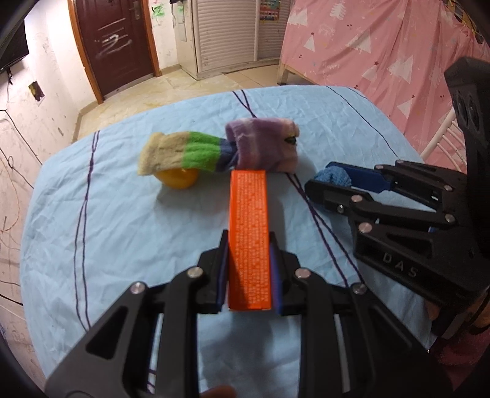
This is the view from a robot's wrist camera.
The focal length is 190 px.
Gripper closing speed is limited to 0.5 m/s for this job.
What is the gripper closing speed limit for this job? The gripper closing speed limit is 0.5 m/s.
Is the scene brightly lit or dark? The scene is brightly lit.
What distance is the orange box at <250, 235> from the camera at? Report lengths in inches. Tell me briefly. Close to 4.2 inches.
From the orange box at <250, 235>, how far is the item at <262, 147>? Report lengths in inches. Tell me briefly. About 2.5 inches apart.
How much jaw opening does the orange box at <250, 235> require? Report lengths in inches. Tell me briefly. Around 0.9 inches, I'd say.
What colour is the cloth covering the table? Light blue
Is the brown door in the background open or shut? The brown door is shut.
